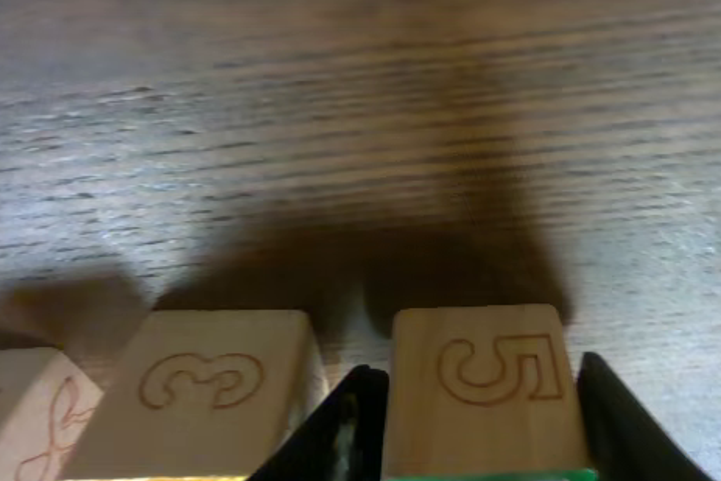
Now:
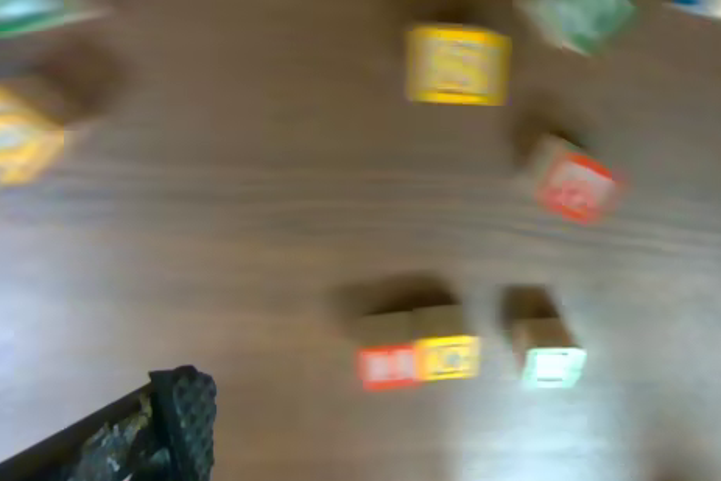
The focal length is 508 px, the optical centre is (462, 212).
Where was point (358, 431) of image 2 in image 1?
out of view
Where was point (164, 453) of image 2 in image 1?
on the gripper
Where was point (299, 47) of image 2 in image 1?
out of view
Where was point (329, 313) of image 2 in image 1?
out of view
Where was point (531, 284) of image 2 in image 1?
[336, 197]
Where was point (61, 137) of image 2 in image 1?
out of view
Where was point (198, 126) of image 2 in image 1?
out of view
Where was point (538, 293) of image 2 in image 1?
[380, 225]
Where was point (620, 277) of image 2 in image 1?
out of view
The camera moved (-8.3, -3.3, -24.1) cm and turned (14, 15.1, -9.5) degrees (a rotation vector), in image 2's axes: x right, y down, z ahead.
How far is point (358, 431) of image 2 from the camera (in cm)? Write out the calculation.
Same point in image 1: out of view, so can't triangulate
Depth: about 33.9 cm
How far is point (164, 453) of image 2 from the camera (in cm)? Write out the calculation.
Same point in image 1: it moves with the camera, so can't triangulate
Depth: about 7.2 cm
